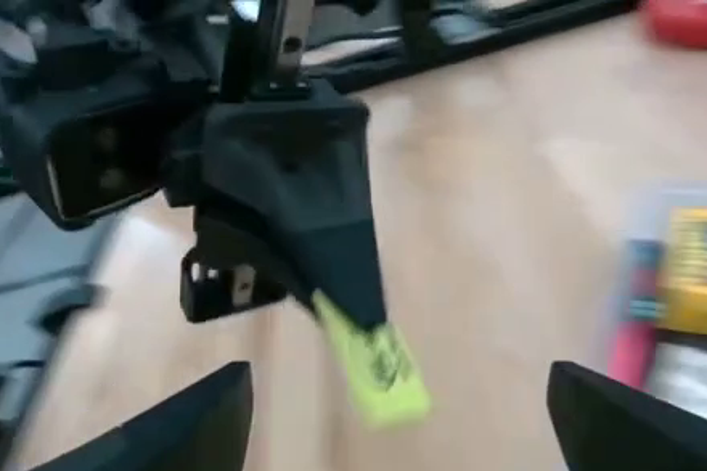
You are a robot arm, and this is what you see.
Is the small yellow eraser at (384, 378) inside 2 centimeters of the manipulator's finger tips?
No.
